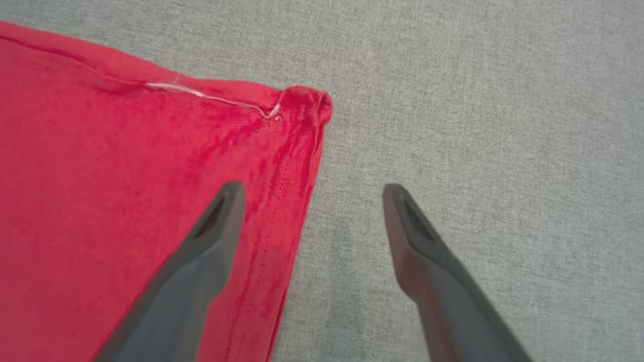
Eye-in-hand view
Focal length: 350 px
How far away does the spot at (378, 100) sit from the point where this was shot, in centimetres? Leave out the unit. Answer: 18.7
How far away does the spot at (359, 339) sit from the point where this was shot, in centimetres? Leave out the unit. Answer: 16.7
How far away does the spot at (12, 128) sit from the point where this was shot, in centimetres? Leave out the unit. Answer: 15.0
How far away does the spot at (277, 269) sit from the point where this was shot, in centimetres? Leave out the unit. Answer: 16.3
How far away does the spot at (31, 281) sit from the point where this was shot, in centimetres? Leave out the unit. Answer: 14.4
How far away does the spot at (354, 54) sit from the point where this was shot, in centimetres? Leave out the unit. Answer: 18.9
